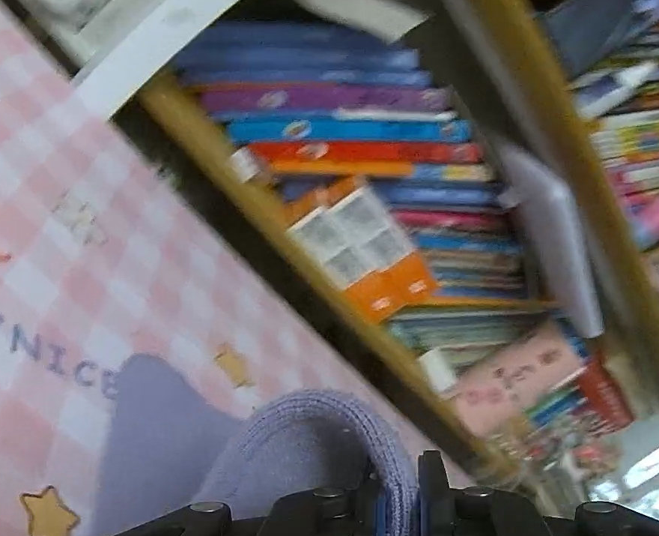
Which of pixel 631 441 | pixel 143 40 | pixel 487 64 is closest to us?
pixel 143 40

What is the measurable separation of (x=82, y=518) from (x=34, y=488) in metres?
0.023

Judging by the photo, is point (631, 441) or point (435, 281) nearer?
point (435, 281)

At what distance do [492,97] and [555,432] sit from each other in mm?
504

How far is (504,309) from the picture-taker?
66.5 cm

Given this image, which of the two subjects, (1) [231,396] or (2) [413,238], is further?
(2) [413,238]

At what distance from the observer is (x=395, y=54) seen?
516 millimetres

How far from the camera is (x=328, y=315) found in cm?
59.9

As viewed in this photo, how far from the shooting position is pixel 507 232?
2.017 feet

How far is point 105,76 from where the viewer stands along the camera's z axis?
405 mm

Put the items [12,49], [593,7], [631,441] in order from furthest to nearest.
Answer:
[631,441] > [593,7] > [12,49]

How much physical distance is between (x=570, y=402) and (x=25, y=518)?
2.576ft

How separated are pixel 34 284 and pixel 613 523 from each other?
0.261 metres

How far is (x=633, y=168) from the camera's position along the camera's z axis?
58.7 cm

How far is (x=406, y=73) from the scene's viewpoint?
0.525 metres

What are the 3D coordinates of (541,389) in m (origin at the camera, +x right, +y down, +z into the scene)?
(0.255, 0.145, 0.632)

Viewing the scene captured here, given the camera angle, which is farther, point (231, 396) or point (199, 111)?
point (199, 111)

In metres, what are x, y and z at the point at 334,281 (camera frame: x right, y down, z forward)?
(0.005, 0.013, 0.553)

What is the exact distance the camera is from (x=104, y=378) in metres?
0.254

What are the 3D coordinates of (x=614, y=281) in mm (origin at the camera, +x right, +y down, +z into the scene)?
(394, 12, 707)

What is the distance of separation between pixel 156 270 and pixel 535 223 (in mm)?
389

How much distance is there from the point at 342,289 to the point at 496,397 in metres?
0.244

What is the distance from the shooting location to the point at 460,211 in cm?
59.8
